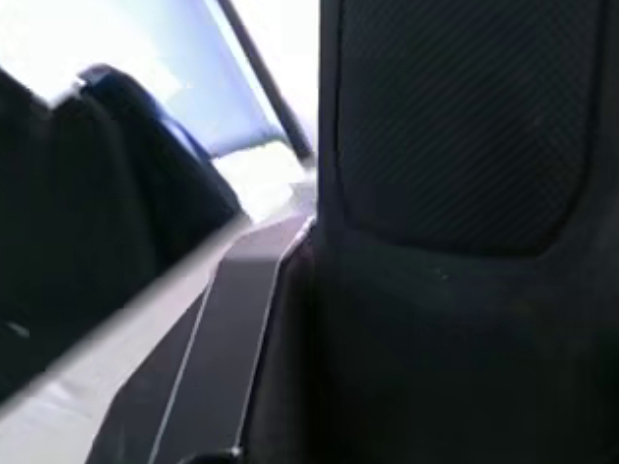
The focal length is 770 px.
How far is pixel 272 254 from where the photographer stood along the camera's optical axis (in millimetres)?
82

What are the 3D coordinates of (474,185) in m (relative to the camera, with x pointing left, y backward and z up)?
(-0.015, -0.068, 0.004)

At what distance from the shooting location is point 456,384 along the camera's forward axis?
7.4cm

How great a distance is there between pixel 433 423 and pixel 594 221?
0.084 ft

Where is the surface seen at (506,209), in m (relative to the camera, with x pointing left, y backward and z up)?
(-0.018, -0.068, 0.002)

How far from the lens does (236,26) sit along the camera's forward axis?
1185 mm

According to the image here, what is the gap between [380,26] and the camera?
0.068 m

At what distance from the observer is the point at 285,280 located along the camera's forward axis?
0.078 meters

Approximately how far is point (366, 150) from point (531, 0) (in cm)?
2.0

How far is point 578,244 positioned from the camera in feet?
0.224

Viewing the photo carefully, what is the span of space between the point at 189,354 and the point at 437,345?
0.023m

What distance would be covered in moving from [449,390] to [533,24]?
0.035 m

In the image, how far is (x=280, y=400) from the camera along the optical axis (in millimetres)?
72

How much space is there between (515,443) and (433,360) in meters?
0.012

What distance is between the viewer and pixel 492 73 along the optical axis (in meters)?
0.065

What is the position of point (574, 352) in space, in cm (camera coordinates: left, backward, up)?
(-2.6, -7.2, -1.2)

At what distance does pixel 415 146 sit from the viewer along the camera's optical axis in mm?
69
